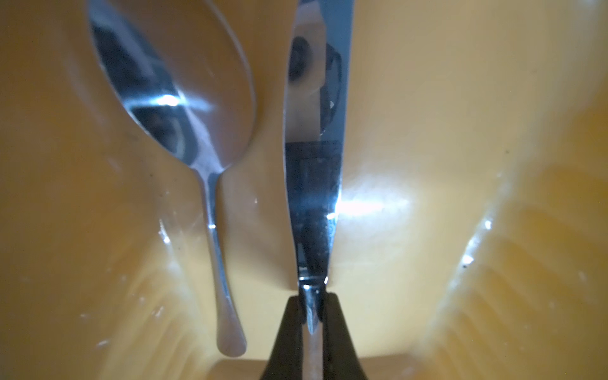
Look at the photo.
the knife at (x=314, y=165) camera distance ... 0.069 meters
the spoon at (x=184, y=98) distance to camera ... 0.057 meters
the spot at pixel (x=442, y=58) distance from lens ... 0.059 meters
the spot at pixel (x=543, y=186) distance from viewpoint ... 0.071 meters
